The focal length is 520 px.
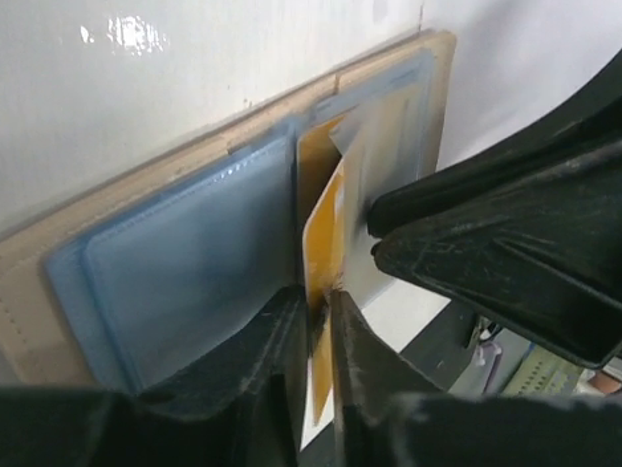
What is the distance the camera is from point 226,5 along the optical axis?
0.360 ft

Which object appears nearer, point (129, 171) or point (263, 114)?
point (129, 171)

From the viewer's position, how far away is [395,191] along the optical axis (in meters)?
0.177

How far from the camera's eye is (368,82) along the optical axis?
6.11 inches

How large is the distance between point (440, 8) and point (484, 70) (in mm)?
60

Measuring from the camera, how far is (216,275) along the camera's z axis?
13.6cm

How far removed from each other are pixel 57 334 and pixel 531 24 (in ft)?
0.807

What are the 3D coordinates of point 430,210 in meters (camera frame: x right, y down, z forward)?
(0.039, -0.008, 0.169)

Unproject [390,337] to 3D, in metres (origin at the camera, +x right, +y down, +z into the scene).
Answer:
(0.043, 0.057, 0.281)

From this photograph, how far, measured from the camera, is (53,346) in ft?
0.358

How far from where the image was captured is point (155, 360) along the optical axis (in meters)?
0.132

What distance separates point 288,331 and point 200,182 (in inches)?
1.53

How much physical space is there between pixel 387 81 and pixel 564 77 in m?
0.228

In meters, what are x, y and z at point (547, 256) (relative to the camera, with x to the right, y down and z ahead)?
(0.072, 0.007, 0.154)

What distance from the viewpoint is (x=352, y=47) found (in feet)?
0.487

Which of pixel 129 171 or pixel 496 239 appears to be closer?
pixel 129 171

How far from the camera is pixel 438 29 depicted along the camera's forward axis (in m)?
0.182

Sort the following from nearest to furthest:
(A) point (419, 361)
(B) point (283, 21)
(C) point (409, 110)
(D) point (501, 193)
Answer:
(B) point (283, 21), (D) point (501, 193), (C) point (409, 110), (A) point (419, 361)

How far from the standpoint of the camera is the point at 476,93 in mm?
231

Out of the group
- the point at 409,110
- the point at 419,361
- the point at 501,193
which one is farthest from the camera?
the point at 419,361

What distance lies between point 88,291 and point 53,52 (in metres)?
0.046

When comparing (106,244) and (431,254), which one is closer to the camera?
(106,244)

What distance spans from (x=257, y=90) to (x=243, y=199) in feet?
0.088
